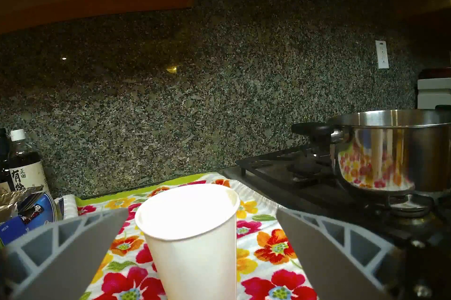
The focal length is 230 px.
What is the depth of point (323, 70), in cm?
72.4
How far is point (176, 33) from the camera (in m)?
0.585
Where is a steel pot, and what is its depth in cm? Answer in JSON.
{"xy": [386, 153], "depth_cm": 23.5}
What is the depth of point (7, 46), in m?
0.478
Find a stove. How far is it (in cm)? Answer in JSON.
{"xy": [294, 177], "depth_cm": 45.4}
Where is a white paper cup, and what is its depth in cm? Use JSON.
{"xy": [185, 224], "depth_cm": 21.1}
